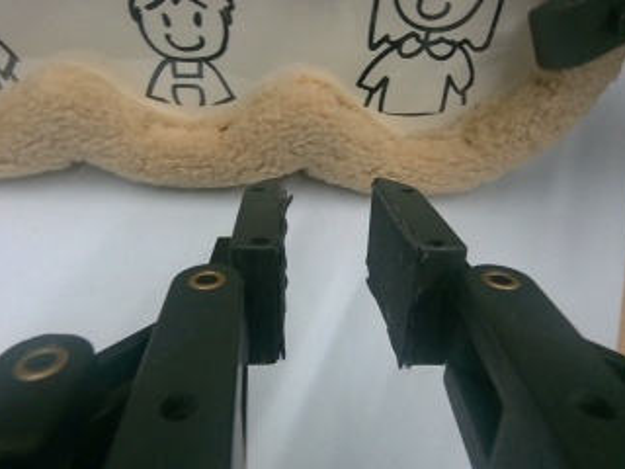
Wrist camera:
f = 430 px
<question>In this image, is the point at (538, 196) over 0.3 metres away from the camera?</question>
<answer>no</answer>
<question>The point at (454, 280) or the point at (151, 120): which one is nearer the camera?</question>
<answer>the point at (454, 280)</answer>
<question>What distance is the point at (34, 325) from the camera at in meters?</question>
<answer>0.142 metres</answer>
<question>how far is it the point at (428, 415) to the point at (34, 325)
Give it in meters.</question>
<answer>0.139 metres</answer>
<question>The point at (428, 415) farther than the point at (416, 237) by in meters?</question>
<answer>0.061 metres</answer>
